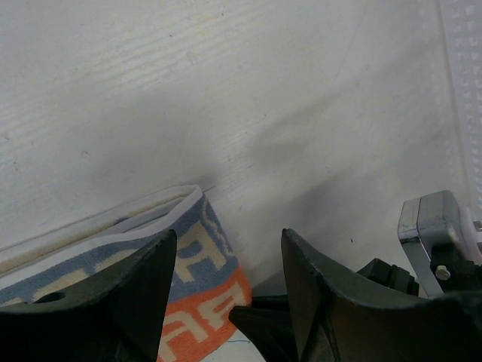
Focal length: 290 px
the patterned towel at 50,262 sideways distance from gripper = left: 112 millimetres
